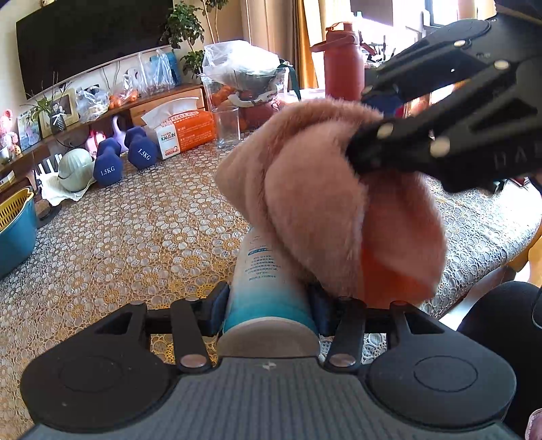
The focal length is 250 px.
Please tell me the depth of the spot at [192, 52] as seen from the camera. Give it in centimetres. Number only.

143.9

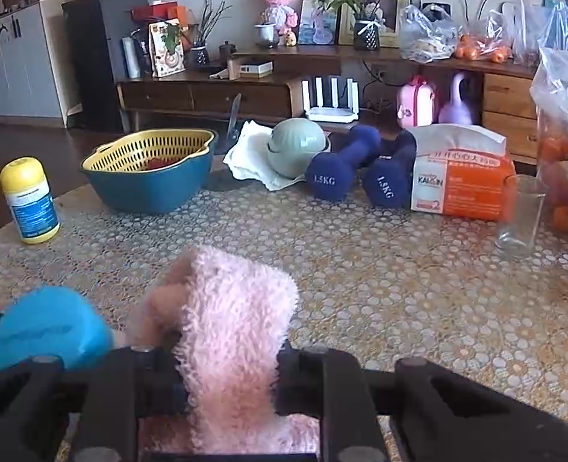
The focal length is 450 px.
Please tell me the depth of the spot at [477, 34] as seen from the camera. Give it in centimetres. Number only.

155.9

